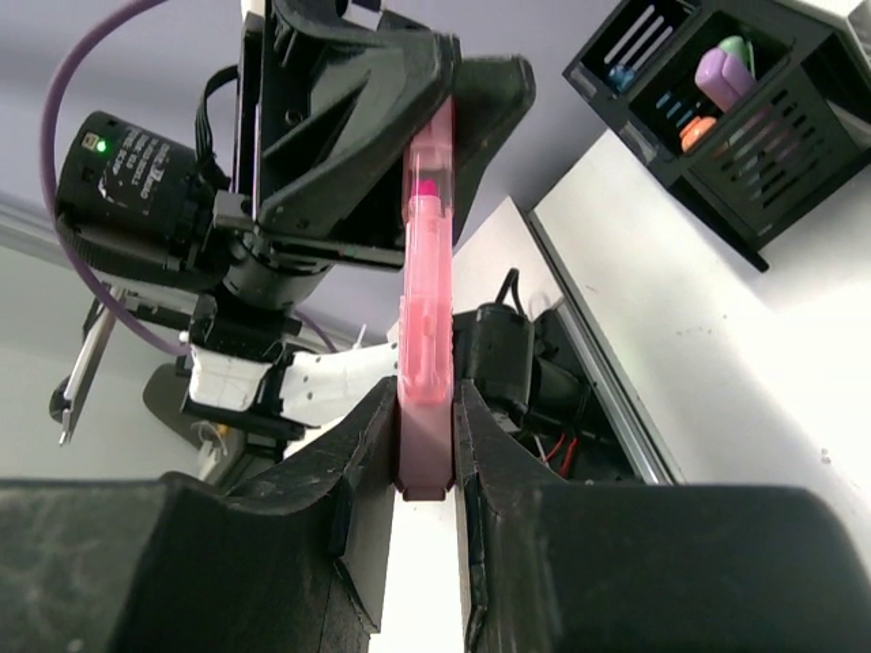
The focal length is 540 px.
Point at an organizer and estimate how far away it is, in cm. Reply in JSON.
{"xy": [784, 146], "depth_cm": 32.1}
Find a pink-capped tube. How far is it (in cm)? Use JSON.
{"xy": [425, 476], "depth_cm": 12.0}
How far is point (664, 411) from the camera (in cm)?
40.6
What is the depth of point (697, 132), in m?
0.312
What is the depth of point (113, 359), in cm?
258.3
